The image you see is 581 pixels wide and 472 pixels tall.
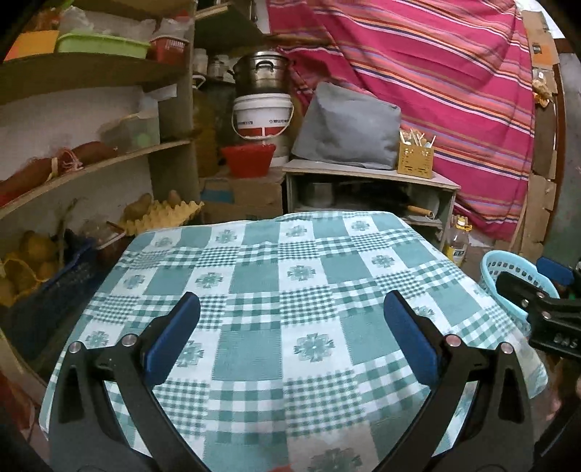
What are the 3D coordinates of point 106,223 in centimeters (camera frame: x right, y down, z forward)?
(-59.5, -2.6, 54.5)

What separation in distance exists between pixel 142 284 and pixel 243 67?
1.004 metres

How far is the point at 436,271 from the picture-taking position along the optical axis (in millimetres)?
352

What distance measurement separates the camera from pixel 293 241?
478mm

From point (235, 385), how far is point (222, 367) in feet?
0.098

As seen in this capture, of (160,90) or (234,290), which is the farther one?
(160,90)

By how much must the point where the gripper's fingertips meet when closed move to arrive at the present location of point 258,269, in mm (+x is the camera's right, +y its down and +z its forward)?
(-55, 33, 256)

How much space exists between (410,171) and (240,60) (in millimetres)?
929

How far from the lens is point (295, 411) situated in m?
0.168

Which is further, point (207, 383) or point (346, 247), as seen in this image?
point (346, 247)

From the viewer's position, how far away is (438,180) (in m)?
0.792

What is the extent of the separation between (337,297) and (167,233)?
0.428 meters

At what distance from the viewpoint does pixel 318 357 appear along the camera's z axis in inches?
8.98

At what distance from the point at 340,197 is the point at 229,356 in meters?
0.960

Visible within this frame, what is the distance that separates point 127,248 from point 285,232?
394 mm

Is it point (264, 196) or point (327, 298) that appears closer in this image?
point (327, 298)

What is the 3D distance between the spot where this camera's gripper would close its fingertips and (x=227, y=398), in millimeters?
160

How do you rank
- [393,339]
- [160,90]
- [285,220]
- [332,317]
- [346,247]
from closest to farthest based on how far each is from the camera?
[393,339] → [332,317] → [346,247] → [285,220] → [160,90]

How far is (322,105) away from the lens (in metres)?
0.848

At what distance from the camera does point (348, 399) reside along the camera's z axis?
17.5 cm

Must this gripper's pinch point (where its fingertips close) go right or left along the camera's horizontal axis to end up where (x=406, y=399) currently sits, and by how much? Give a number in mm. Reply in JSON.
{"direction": "right", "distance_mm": 122}

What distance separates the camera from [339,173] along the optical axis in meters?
0.830

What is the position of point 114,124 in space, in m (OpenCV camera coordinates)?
(-0.552, -0.334, 0.481)

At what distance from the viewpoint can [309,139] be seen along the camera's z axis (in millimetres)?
1002

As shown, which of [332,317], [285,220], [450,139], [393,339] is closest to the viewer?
[393,339]

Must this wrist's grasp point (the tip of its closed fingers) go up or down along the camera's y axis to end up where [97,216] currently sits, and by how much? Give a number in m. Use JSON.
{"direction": "up", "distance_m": 0.082}

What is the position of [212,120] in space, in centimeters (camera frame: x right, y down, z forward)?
(-37.2, -52.9, 93.4)
